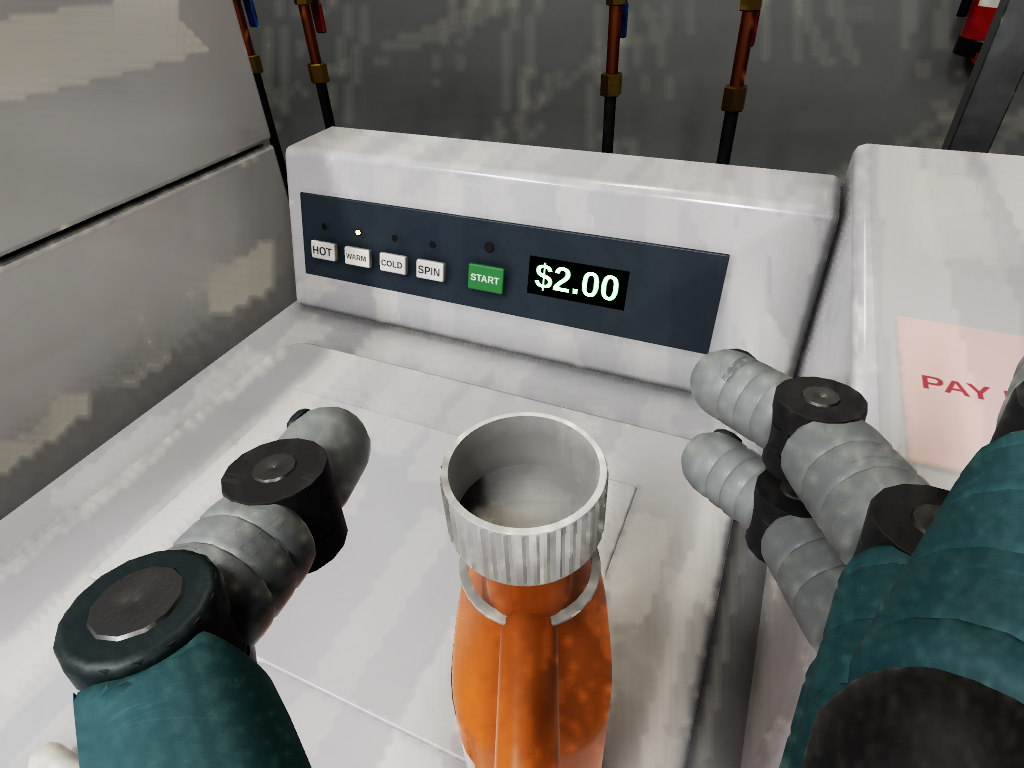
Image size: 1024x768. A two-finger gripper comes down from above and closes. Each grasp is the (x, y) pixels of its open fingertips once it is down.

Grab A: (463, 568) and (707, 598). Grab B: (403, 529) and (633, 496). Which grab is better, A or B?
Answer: B

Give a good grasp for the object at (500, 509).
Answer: [[415, 537], [635, 530]]

